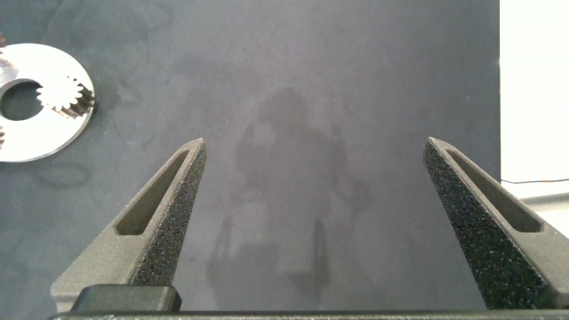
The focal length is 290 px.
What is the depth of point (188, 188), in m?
0.105
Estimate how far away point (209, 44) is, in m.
0.368
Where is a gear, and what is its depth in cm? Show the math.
Location: (66, 97)
Edge pixels: (58, 112), (74, 78)
Size in pixels = √((74 − 58)² + (112 − 78)²) = 38 px
Real size ≈ 3.9 cm
Distance from the camera = focal length × real size ÷ size in pixels = 290 × 3.9 ÷ 38 = 29.8 cm
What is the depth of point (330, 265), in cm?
32.5
